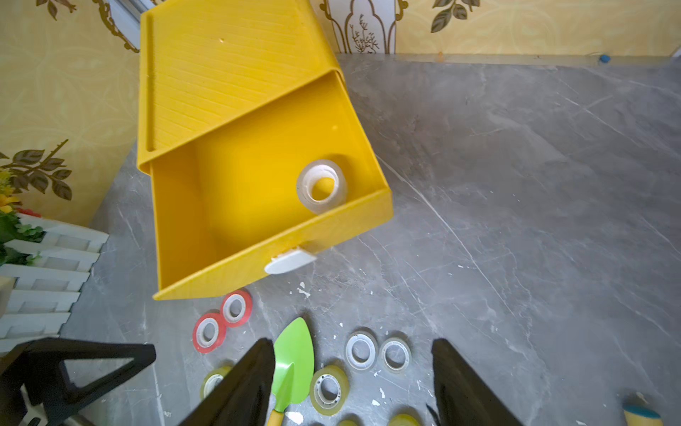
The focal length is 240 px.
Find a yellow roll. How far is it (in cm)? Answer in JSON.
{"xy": [327, 407], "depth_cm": 30.5}
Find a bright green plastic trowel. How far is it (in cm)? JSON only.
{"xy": [294, 352], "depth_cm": 34.0}
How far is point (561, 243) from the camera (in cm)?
31.5
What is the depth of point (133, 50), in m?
0.582
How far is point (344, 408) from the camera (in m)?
0.314
